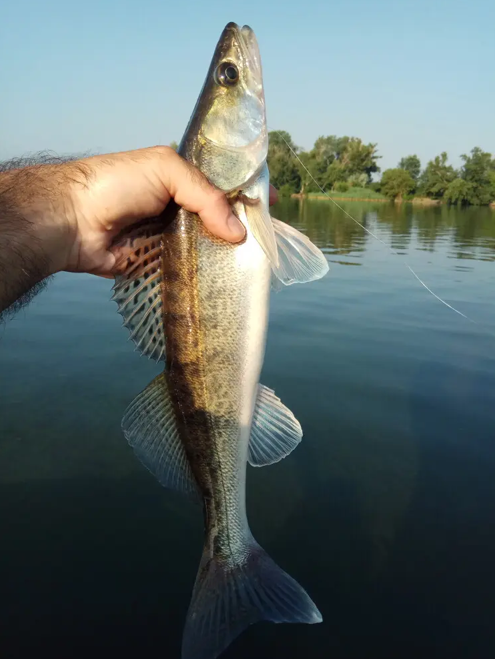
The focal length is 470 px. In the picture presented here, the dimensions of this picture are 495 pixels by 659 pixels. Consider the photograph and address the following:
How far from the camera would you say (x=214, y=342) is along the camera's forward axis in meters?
2.18

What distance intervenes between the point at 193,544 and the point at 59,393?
286 centimetres

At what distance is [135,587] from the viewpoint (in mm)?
3450

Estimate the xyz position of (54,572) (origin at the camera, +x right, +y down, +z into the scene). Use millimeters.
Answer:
(-1442, 1812, 3519)

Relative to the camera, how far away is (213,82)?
2308mm

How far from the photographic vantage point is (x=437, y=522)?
4.02 meters

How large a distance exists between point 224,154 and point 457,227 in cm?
3104

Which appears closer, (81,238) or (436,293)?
(81,238)

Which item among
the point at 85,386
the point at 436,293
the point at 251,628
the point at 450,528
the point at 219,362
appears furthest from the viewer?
the point at 436,293

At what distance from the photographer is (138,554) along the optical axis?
3.71 m

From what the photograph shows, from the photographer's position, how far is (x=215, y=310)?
215 cm

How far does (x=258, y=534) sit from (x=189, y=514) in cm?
63

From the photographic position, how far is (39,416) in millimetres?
5321

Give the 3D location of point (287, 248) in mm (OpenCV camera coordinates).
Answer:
(200, -404, 2333)

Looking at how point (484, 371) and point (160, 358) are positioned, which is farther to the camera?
point (484, 371)

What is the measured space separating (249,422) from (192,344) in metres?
0.50

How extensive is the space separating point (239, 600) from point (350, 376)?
14.7 feet

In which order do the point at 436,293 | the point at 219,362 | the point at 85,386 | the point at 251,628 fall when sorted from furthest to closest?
the point at 436,293, the point at 85,386, the point at 251,628, the point at 219,362

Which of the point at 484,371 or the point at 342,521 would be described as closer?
the point at 342,521

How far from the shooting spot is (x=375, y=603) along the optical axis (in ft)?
11.0

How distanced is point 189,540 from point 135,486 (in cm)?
84

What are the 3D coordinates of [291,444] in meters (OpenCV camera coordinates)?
(0.23, 0.60, 2.47)

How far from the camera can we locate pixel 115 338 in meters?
7.49
